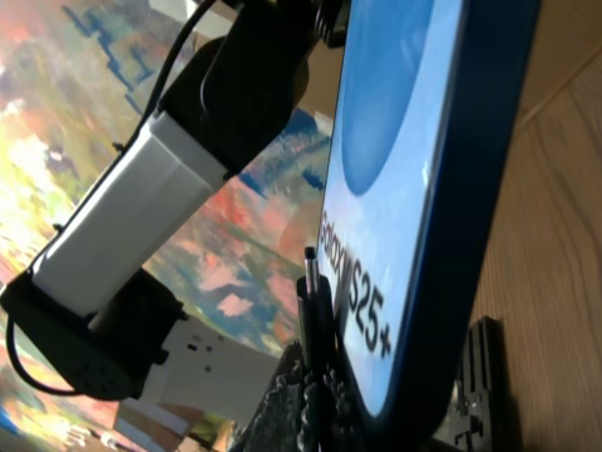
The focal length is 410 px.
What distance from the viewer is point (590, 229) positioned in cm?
45.4

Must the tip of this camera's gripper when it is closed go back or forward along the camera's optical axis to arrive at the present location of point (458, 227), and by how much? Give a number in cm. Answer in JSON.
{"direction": "back", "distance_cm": 5.0}

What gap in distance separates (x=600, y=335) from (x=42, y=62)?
113.4 cm

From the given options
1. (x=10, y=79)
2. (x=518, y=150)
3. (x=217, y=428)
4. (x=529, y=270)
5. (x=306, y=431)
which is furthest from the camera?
(x=217, y=428)

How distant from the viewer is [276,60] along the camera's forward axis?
0.19 metres

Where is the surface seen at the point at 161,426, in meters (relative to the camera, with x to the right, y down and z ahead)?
(-0.718, 1.030, 2.104)

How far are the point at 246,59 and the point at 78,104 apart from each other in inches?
37.74

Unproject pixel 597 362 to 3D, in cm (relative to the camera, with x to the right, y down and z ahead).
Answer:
(27.8, 12.7, 37.1)

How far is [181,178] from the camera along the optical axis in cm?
23.4

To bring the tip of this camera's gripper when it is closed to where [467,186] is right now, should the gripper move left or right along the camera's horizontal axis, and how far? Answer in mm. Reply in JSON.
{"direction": "right", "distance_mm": 16}

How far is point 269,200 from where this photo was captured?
40.87 inches

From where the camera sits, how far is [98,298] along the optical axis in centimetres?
29.4

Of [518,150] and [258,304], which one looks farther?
[258,304]

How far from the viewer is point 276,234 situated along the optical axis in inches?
43.79

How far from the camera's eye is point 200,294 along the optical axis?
4.655ft

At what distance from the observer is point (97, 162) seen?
108.6 cm

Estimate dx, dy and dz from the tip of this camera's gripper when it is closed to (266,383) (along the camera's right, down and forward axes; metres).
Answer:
(-0.032, 0.104, 0.264)

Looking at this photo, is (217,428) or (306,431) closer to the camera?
(306,431)

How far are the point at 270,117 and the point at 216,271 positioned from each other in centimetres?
114.3

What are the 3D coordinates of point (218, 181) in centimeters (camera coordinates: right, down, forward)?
(-4.7, -2.6, 23.5)

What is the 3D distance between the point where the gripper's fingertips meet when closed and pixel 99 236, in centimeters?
21.9

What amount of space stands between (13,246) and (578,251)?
5.632ft

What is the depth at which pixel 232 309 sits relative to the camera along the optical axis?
1420 millimetres

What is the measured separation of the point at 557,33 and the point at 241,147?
24.40 inches

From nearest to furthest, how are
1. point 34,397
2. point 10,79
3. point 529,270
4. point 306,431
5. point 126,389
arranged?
point 306,431 → point 126,389 → point 529,270 → point 10,79 → point 34,397

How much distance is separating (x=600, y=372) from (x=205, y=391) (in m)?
0.35
